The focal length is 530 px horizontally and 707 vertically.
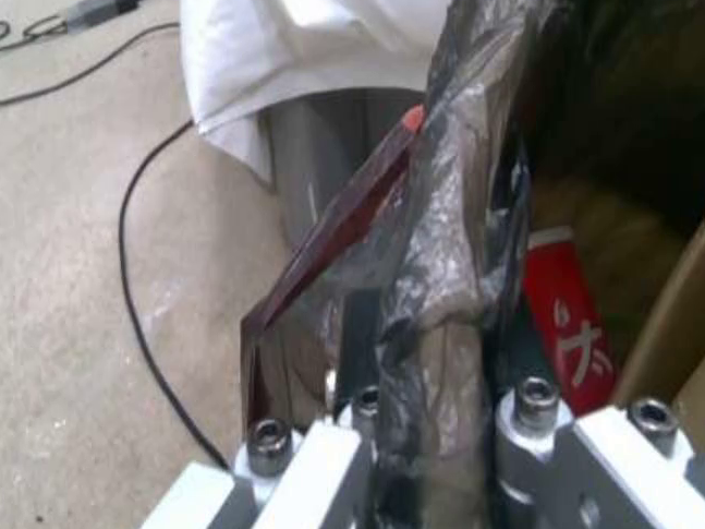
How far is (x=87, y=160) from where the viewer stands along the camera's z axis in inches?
34.03

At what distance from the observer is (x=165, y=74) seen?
1.029m

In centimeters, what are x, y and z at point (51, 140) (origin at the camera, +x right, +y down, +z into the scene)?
(-50.1, -15.5, 91.1)

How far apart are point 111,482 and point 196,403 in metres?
0.093

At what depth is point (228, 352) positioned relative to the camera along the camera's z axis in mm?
595

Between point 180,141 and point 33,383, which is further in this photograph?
point 180,141

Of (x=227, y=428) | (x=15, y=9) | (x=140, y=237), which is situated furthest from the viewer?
(x=15, y=9)

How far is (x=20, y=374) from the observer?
23.93 inches

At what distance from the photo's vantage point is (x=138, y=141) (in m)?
0.884

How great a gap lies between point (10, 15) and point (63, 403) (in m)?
1.007

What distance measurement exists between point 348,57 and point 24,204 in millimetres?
605

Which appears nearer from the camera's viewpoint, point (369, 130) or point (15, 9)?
point (369, 130)

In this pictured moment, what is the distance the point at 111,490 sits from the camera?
1.669 feet

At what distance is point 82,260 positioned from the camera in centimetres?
71.8

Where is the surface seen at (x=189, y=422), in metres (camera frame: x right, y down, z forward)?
(-0.163, 0.119, 0.544)

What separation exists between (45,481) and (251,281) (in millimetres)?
260

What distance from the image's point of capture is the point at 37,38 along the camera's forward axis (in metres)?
1.176

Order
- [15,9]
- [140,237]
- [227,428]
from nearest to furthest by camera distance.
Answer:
[227,428], [140,237], [15,9]

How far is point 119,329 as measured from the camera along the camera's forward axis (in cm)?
63.3

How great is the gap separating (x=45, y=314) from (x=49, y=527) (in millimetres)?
234

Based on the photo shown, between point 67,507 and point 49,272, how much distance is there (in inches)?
11.45

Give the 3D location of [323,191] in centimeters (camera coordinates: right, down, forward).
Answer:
(-3.3, -6.2, 60.9)
